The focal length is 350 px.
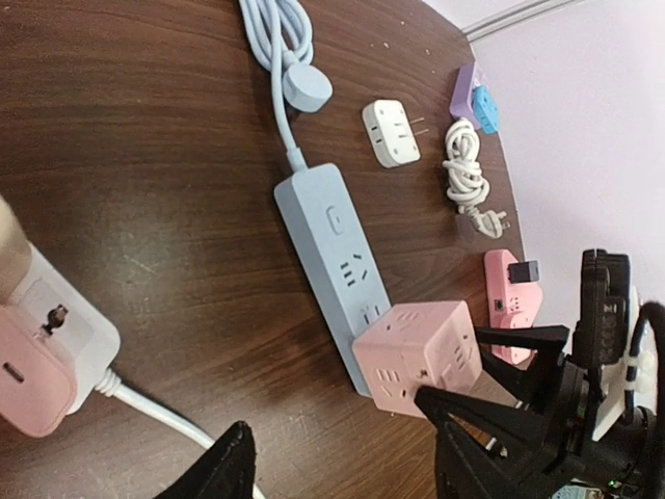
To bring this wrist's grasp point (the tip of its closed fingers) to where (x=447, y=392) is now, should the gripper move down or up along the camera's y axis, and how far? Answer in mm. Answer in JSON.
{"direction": "down", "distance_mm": 22}

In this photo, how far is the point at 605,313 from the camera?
12.2cm

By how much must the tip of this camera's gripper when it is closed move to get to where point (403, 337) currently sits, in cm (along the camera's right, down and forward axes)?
(3.6, -0.6, 11.1)

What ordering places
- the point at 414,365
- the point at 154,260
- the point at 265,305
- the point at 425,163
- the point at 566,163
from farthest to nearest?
the point at 566,163 → the point at 425,163 → the point at 265,305 → the point at 414,365 → the point at 154,260

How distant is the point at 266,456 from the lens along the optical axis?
0.658 ft

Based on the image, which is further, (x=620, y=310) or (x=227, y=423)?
(x=227, y=423)

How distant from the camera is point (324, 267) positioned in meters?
0.222

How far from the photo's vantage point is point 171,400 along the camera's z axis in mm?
167

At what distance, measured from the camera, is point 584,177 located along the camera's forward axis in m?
0.530

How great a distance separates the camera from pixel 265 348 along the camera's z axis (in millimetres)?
214

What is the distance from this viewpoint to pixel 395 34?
1.252ft

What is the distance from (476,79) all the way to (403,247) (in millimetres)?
345

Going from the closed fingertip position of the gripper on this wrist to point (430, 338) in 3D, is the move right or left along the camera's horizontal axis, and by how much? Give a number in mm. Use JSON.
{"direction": "right", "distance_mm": 49}

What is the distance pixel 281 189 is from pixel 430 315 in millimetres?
126

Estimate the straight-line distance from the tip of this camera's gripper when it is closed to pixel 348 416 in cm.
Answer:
17.5

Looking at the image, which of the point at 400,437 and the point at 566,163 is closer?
the point at 400,437

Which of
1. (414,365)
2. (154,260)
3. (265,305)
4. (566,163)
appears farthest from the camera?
(566,163)

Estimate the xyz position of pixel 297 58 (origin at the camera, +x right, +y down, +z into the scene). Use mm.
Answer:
(-33, -151, 232)

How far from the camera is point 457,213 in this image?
41.4 cm

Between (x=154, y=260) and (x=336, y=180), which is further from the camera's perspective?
(x=336, y=180)

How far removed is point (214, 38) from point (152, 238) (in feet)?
0.504

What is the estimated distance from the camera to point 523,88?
0.587 metres

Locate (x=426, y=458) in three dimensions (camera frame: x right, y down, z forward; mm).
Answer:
(89, 208, 317)

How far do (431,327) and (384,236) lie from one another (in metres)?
0.124

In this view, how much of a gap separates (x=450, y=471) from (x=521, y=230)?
2.159 ft

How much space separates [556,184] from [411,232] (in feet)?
1.404

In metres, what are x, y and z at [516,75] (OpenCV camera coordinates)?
(0.361, -0.379, 0.590)
